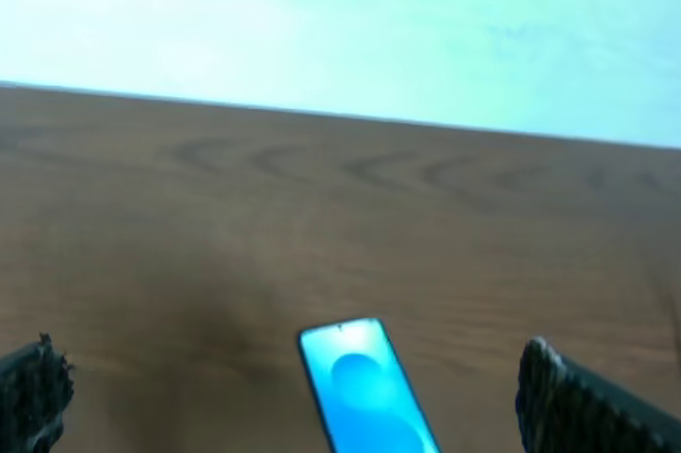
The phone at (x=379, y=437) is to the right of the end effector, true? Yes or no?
yes
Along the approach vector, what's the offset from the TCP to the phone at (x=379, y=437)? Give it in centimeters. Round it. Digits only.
16
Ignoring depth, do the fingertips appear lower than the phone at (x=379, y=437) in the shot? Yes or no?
no
